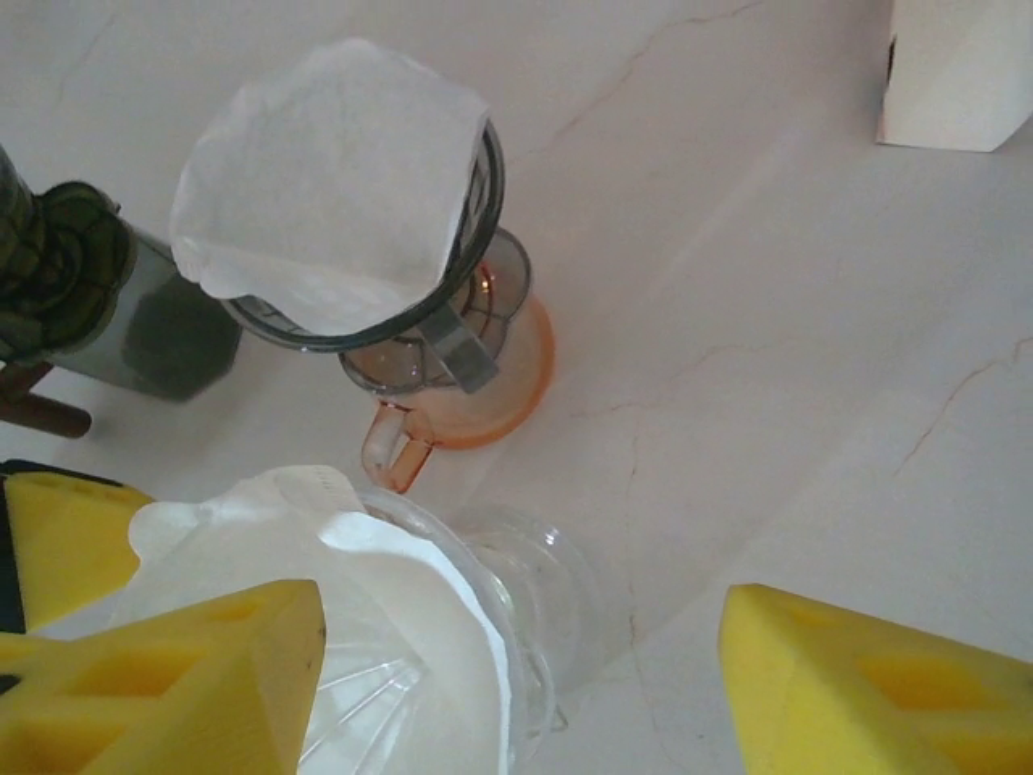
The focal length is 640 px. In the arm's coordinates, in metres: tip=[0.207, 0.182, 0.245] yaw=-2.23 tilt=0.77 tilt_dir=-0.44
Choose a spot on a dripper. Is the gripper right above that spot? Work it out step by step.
Dripper: at (397, 691)
Spot straight below the gripper: (615, 582)
Offset right in the image ≈ -0.063 m
Offset up in the image ≈ -0.031 m
Image right, in the arm's axes = (cos(yaw), sin(yaw)) = (cos(-2.23), sin(-2.23)) = (-0.612, -0.790)
Image up, in the arm's axes = (-sin(yaw), cos(yaw)) = (0.790, -0.612)
Move = offset right × image right + offset up × image up = -0.063 × (-0.612, -0.790) + (-0.031) × (0.790, -0.612) = (0.014, 0.069) m
Target = tip + move = (0.207, 0.182) + (0.014, 0.069) = (0.221, 0.251) m
Length of the move = √(0.014² + 0.069²) = 0.070 m
Lined up (within 0.02 m)? 0.070 ≥ 0.02, so no
